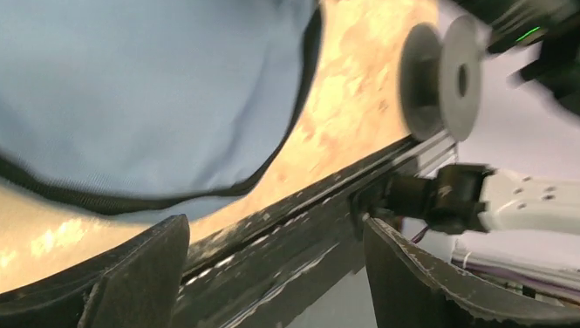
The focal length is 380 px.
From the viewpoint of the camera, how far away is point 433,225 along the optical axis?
482mm

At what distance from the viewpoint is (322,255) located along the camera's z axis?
0.46 m

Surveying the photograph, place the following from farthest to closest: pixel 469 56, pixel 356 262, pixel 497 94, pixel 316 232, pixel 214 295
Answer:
1. pixel 497 94
2. pixel 469 56
3. pixel 356 262
4. pixel 316 232
5. pixel 214 295

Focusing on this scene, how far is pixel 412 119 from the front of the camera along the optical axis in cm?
62.1

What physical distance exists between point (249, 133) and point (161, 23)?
4.25 inches

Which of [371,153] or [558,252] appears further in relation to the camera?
[558,252]

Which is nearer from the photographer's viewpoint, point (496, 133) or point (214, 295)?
point (214, 295)

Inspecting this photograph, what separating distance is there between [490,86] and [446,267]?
2.340ft

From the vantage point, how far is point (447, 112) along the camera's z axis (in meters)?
0.57

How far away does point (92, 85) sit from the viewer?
21.2 cm

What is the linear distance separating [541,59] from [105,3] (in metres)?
0.26

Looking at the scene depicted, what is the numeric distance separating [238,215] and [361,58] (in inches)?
10.67

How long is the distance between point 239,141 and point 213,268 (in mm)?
123

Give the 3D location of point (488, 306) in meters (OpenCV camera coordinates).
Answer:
(0.035, 0.025, 0.065)

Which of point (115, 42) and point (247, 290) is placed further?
point (247, 290)

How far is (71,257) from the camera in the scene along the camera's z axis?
256 mm

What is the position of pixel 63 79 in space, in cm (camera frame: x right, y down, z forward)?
(-12.2, -4.5, 20.2)

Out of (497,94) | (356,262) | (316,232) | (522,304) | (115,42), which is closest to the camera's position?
(522,304)

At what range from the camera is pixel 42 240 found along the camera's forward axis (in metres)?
0.24

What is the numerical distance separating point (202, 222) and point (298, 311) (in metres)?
0.18

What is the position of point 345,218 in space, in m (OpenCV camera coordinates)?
(0.073, 0.071, 0.494)

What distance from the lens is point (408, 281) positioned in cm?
9.0

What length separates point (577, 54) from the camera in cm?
20.0
